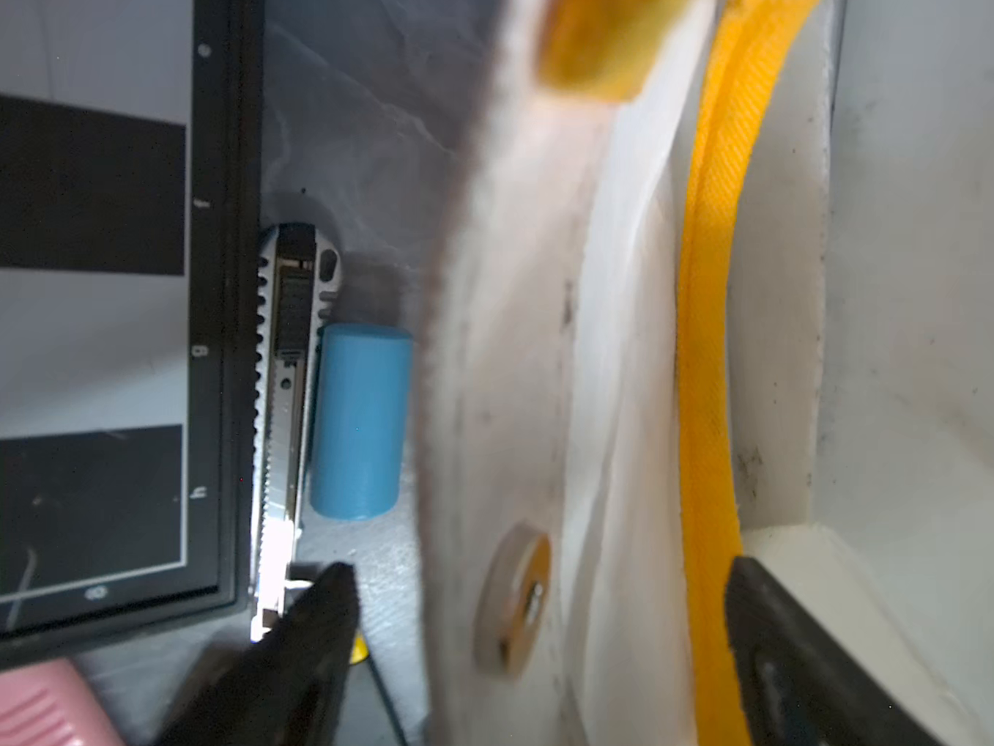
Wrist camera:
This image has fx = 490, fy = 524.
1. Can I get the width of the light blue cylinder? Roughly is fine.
3 centimetres.
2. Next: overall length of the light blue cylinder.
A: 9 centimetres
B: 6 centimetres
B
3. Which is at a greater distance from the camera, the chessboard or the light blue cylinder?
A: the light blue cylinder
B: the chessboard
A
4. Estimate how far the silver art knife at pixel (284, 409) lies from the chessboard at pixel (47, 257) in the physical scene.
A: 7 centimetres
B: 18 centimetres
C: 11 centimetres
A
